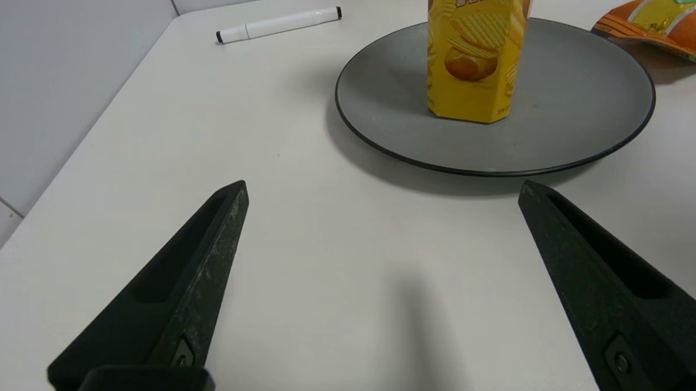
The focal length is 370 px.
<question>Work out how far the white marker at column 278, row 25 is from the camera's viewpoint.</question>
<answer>around 0.451 m</answer>
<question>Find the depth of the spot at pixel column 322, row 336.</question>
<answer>around 0.186 m</answer>
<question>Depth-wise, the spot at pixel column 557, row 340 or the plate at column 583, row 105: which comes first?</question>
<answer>the spot at pixel column 557, row 340</answer>
